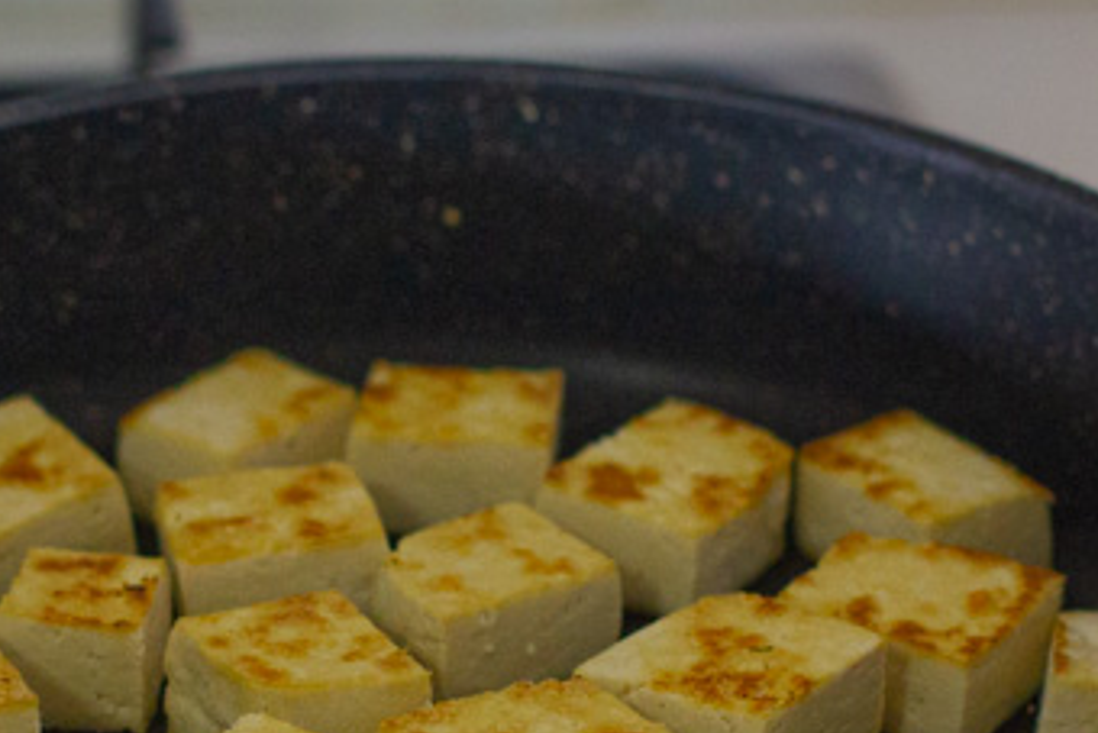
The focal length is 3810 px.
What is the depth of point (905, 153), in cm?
64.2
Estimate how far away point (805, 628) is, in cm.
58.4
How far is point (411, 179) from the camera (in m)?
0.669
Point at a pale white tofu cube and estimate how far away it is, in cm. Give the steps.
Location: (754, 689)
Edge pixels: (579, 666), (880, 715)
Size in the image = √((880 − 579)² + (715 − 666)²) = 305 px
True size ≈ 4.6 cm
Distance from the camera = focal length × true size / size in the image = 3810 × 4.6 / 305 = 57.5 cm
